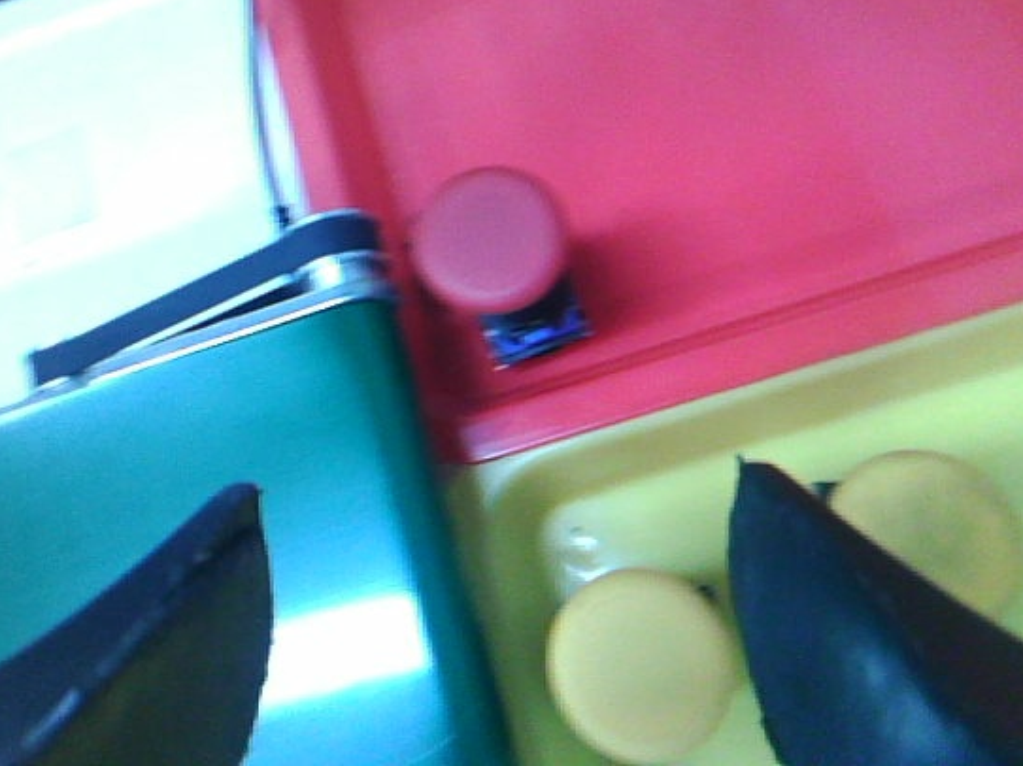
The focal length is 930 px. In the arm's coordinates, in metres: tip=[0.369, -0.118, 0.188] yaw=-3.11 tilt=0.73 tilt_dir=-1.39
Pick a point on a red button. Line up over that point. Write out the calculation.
Red button: at (487, 238)
Where the gripper would land: (571, 587)
Offset right in the picture: about -0.016 m
Offset up in the picture: about 0.081 m
Picture right, in the arm's axes = (cos(yaw), sin(yaw)) = (cos(-3.11), sin(-3.11)) = (-1.000, -0.032)
Picture up, in the arm's axes = (-sin(yaw), cos(yaw)) = (0.032, -1.000)
Move = offset right * picture right + offset up * picture up = -0.016 * (-1.000, -0.032) + 0.081 * (0.032, -1.000) = (0.019, -0.080) m
New position = tip + move = (0.369, -0.118) + (0.019, -0.080) = (0.388, -0.198) m
Distance to move = sqrt(0.019^2 + (-0.080)^2) = 0.082 m
Lined up to begin with (within 0.02 m)? 0.082 >= 0.02, so no
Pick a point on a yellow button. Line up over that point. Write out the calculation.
Yellow button: at (642, 663)
Where the gripper would land: (571, 587)
Offset right in the picture: about 0.014 m
Offset up in the picture: about -0.015 m
Picture right, in the arm's axes = (cos(yaw), sin(yaw)) = (cos(-3.11), sin(-3.11)) = (-1.000, -0.032)
Picture up, in the arm's axes = (-sin(yaw), cos(yaw)) = (0.032, -1.000)
Move = offset right * picture right + offset up * picture up = 0.014 * (-1.000, -0.032) + (-0.015) * (0.032, -1.000) = (-0.014, 0.015) m
New position = tip + move = (0.369, -0.118) + (-0.014, 0.015) = (0.355, -0.103) m
Distance to move = sqrt((-0.014)^2 + 0.015^2) = 0.021 m
Lined up to begin with (within 0.02 m)? 0.021 >= 0.02, so no
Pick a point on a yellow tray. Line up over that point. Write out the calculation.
Yellow tray: at (995, 389)
Where the gripper would land: (571, 587)
Offset right in the picture: about 0.119 m
Offset up in the picture: about 0.056 m
Picture right, in the arm's axes = (cos(yaw), sin(yaw)) = (cos(-3.11), sin(-3.11)) = (-1.000, -0.032)
Picture up, in the arm's axes = (-sin(yaw), cos(yaw)) = (0.032, -1.000)
Move = offset right * picture right + offset up * picture up = 0.119 * (-1.000, -0.032) + 0.056 * (0.032, -1.000) = (-0.117, -0.060) m
New position = tip + move = (0.369, -0.118) + (-0.117, -0.060) = (0.252, -0.178) m
Distance to move = sqrt((-0.117)^2 + (-0.060)^2) = 0.131 m
Lined up to begin with (within 0.02 m)? 0.131 >= 0.02, so no
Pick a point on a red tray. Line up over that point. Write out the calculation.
Red tray: at (799, 87)
Where the gripper would land: (571, 587)
Offset right in the picture: about 0.077 m
Offset up in the picture: about 0.158 m
Picture right, in the arm's axes = (cos(yaw), sin(yaw)) = (cos(-3.11), sin(-3.11)) = (-1.000, -0.032)
Picture up, in the arm's axes = (-sin(yaw), cos(yaw)) = (0.032, -1.000)
Move = offset right * picture right + offset up * picture up = 0.077 * (-1.000, -0.032) + 0.158 * (0.032, -1.000) = (-0.072, -0.160) m
New position = tip + move = (0.369, -0.118) + (-0.072, -0.160) = (0.297, -0.278) m
Distance to move = sqrt((-0.072)^2 + (-0.160)^2) = 0.175 m
Lined up to begin with (within 0.02 m)? 0.175 >= 0.02, so no
